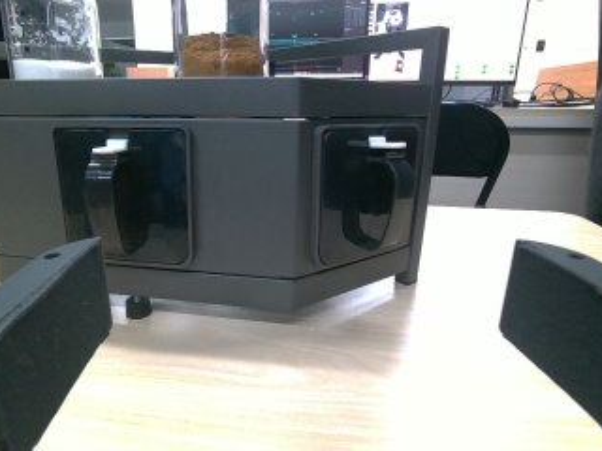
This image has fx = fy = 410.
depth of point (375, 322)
196 millimeters
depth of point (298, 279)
177 millimeters
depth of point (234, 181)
169 millimeters
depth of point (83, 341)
80 millimeters
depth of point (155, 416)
130 millimeters
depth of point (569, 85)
1833 millimeters
